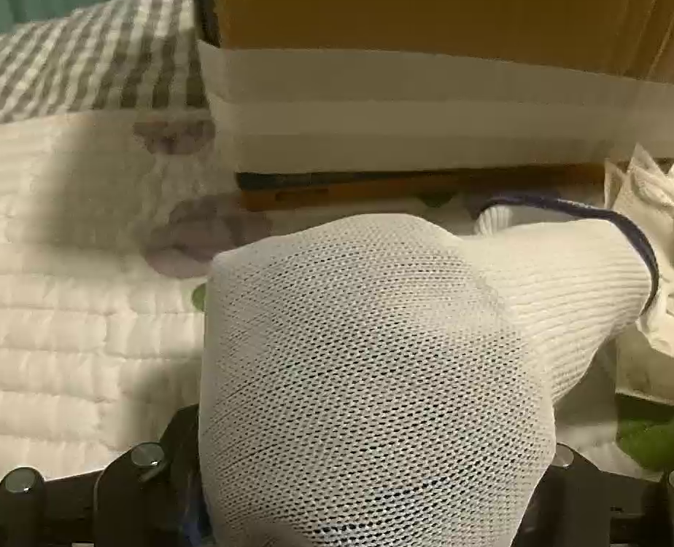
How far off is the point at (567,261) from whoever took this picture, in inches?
3.5 in
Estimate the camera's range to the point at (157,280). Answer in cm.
14.4 cm
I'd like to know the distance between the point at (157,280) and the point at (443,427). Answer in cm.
11.2 cm
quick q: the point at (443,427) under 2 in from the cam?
no
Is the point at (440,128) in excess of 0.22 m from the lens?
no
